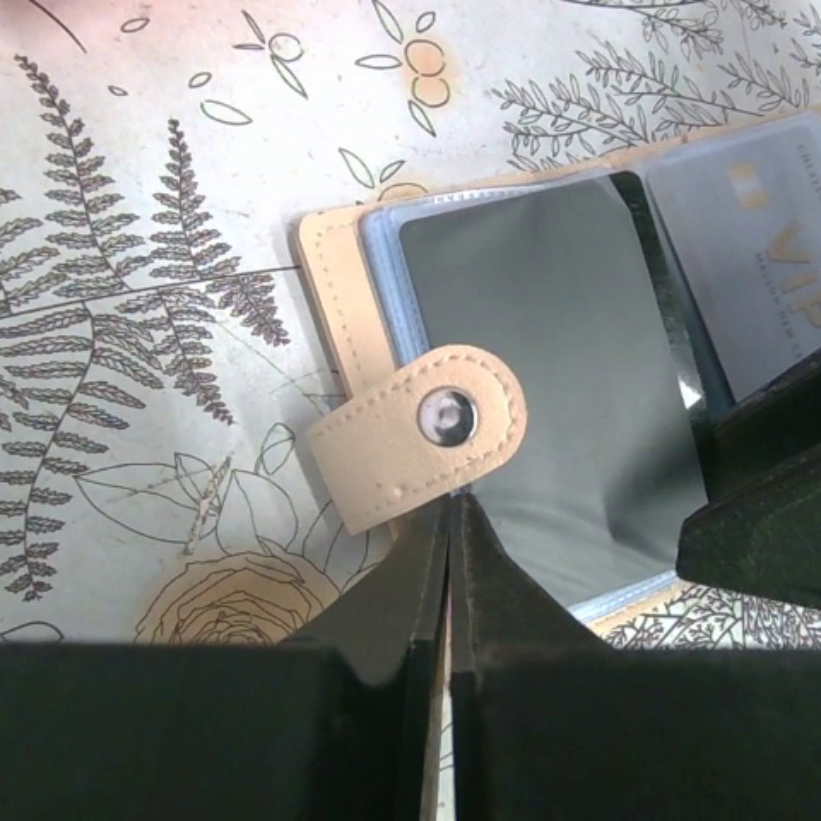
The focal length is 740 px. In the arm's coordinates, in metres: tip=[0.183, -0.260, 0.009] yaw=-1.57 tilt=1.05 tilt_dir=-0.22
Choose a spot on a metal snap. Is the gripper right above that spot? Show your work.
Metal snap: at (447, 409)
Going straight down, the gripper lands at: (440, 510)
Offset right in the image ≈ -0.010 m
Offset up in the image ≈ 0.017 m
Image right, in the arm's axes = (cos(yaw), sin(yaw)) = (cos(-1.57), sin(-1.57)) = (0.001, -1.000)
Image up, in the arm's axes = (-sin(yaw), cos(yaw)) = (1.000, 0.001)
Move = offset right * image right + offset up * image up = -0.010 * (0.001, -1.000) + 0.017 * (1.000, 0.001) = (0.017, 0.010) m
Goal = tip + move = (0.183, -0.260) + (0.017, 0.010) = (0.200, -0.250) m
Distance to move = sqrt(0.017^2 + 0.010^2) = 0.01972 m
Lined up (within 0.02 m)? 0.01972 < 0.02, so yes
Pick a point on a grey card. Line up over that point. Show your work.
Grey card: at (527, 265)
Going straight down, the gripper lands at: (440, 510)
Offset right in the image ≈ 0.015 m
Offset up in the image ≈ 0.052 m
Image right, in the arm's axes = (cos(yaw), sin(yaw)) = (cos(-1.57), sin(-1.57)) = (0.001, -1.000)
Image up, in the arm's axes = (-sin(yaw), cos(yaw)) = (1.000, 0.001)
Move = offset right * image right + offset up * image up = 0.015 * (0.001, -1.000) + 0.052 * (1.000, 0.001) = (0.052, -0.015) m
Goal = tip + move = (0.183, -0.260) + (0.052, -0.015) = (0.235, -0.275) m
Distance to move = sqrt(0.052^2 + (-0.015)^2) = 0.054 m
Lined up before moving (within 0.02 m)? 0.054 >= 0.02, so no
